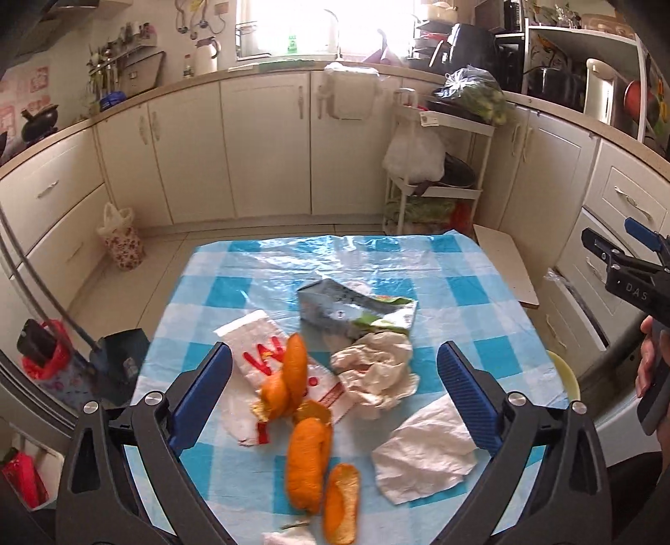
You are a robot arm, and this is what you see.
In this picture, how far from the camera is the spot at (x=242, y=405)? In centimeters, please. The estimated depth of the spot at (x=242, y=405) from the camera is 21.1 centimetres.
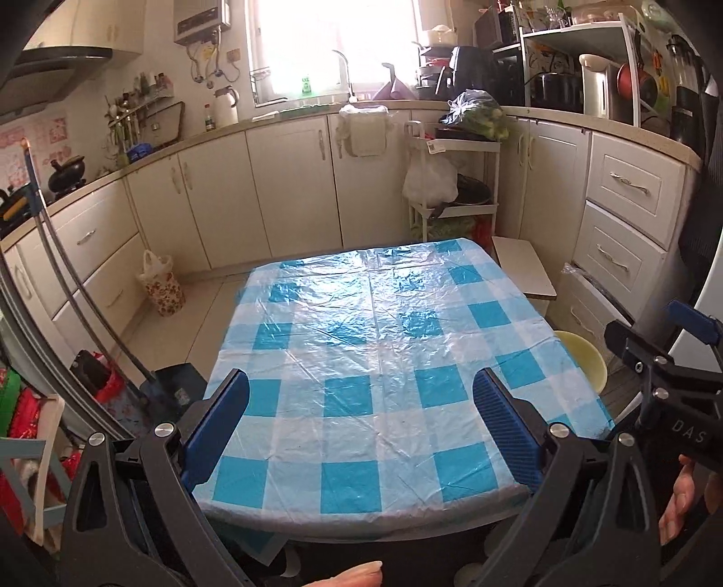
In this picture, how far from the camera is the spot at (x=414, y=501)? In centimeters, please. The estimated depth of the spot at (x=414, y=501) from the camera is 19.6 centimetres.
